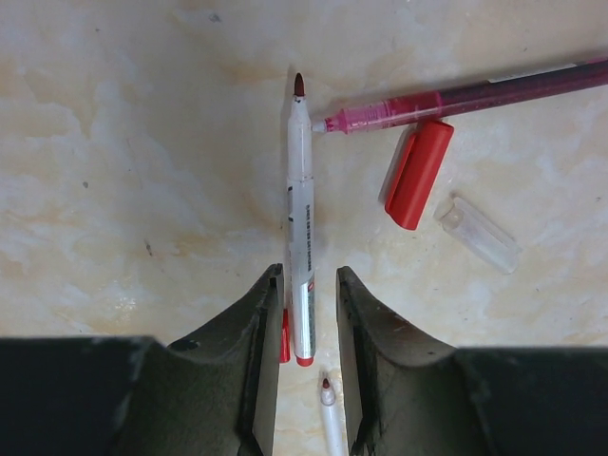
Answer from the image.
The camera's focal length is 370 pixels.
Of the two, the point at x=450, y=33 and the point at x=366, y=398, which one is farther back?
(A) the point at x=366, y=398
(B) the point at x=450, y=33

B

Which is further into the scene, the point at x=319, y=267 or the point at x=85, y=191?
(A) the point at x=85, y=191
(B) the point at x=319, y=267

B

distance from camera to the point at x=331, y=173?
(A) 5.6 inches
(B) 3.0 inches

A

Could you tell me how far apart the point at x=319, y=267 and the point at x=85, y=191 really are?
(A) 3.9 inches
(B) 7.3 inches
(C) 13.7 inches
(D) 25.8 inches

A

